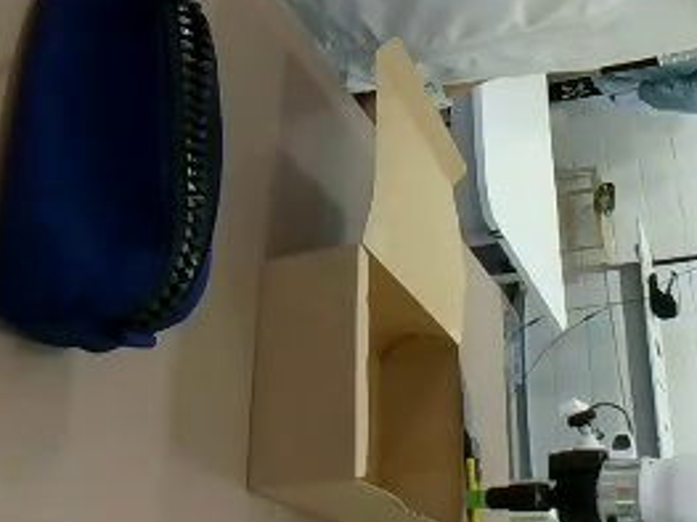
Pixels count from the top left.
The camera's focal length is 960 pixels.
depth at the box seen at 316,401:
67.8 cm
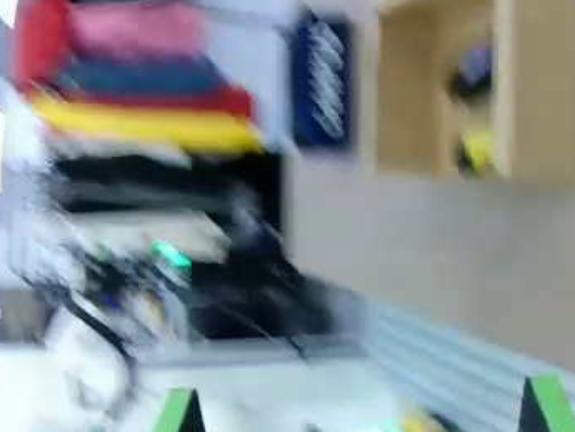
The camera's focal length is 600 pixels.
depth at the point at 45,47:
191.2 cm
